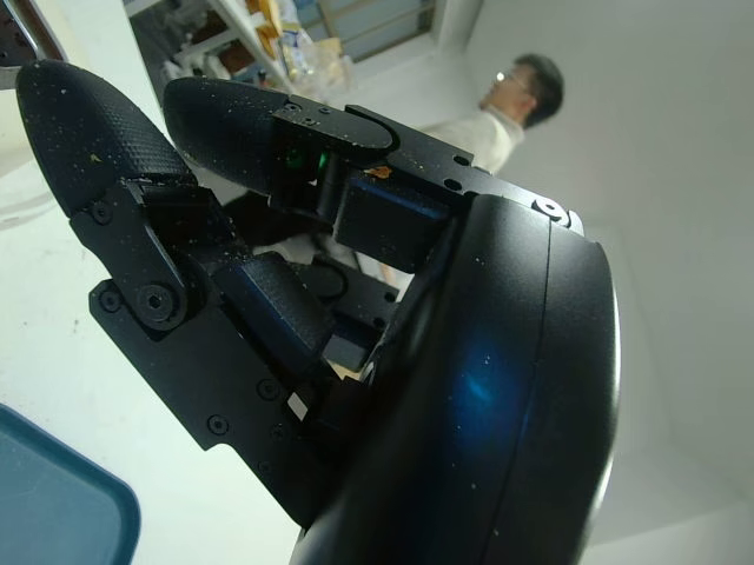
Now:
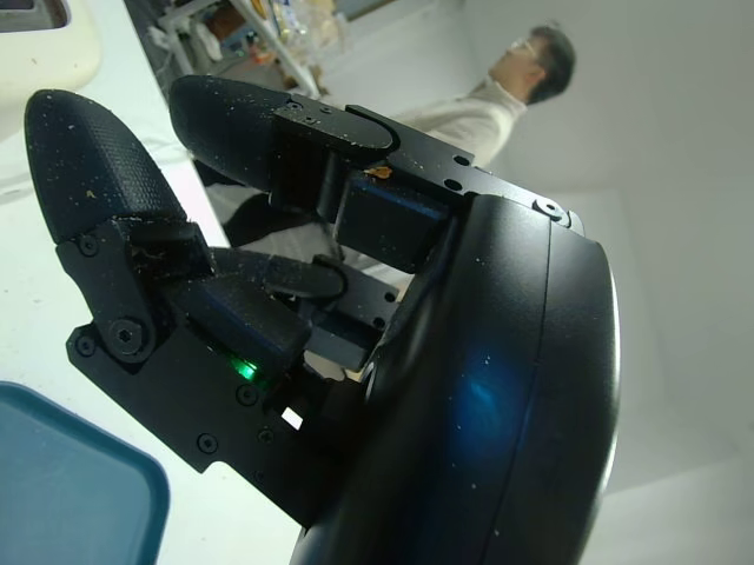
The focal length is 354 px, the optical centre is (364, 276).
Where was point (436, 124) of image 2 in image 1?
hidden
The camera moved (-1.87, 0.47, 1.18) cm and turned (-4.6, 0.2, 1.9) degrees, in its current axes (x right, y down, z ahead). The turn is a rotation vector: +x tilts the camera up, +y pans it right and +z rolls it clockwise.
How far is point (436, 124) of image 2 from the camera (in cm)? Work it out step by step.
Same point in image 1: hidden, so can't triangulate
Depth by eye ≈ 114.5 cm
